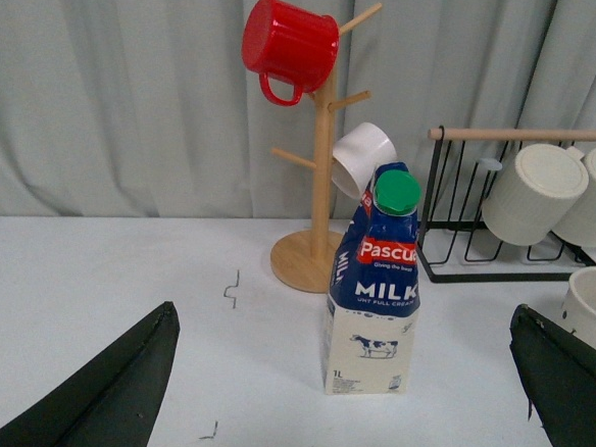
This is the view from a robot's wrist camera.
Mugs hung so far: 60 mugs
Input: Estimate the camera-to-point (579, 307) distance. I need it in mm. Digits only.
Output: 358
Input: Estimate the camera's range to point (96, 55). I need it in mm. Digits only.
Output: 488
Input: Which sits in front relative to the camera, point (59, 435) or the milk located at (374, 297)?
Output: point (59, 435)
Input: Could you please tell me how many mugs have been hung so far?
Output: So far, 60 mugs have been hung.
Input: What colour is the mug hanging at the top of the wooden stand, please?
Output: Red
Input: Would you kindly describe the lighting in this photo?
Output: Bright and even
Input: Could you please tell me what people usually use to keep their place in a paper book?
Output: A bookmark
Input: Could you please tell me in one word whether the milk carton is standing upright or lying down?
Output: Upright
